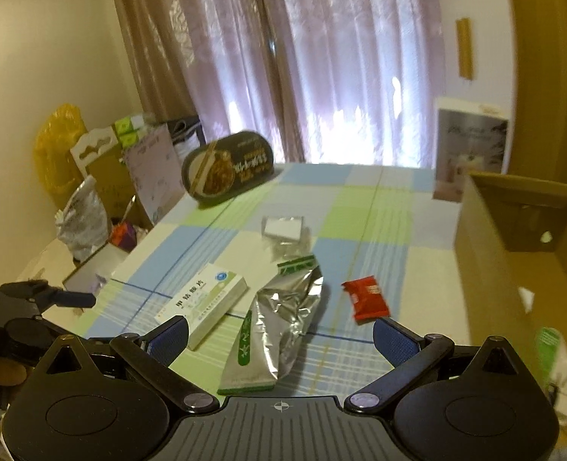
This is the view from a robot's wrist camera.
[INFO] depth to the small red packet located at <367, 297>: 12.7 in
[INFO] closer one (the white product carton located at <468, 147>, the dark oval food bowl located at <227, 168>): The white product carton
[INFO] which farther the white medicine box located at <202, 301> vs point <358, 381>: The white medicine box located at <202, 301>
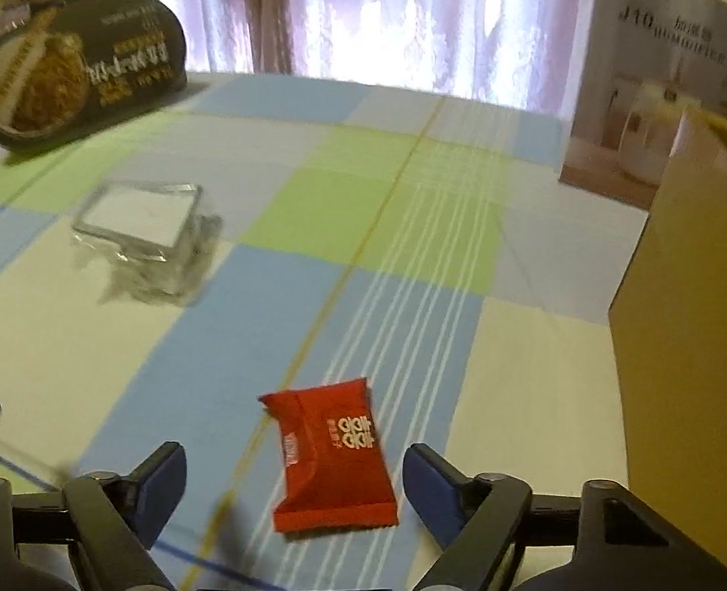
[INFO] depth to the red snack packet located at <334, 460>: 7.0 in
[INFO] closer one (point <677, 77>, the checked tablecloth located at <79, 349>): The checked tablecloth located at <79, 349>
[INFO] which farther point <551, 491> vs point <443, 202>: Point <443, 202>
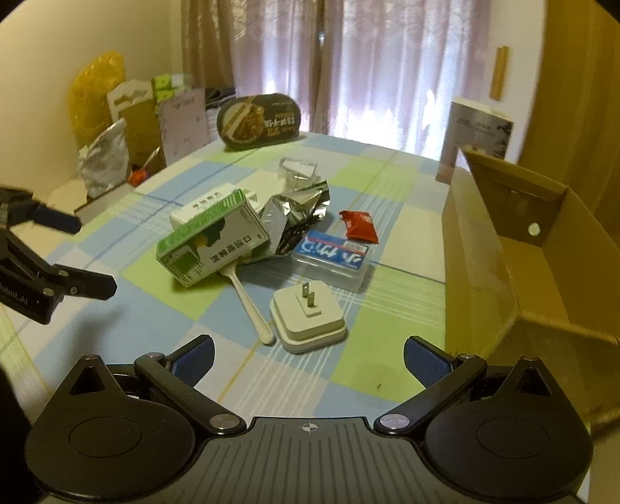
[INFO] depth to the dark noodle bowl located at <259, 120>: 24.2 in
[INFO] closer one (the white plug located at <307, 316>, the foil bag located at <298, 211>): The white plug
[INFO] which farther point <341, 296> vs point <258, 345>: Point <341, 296>
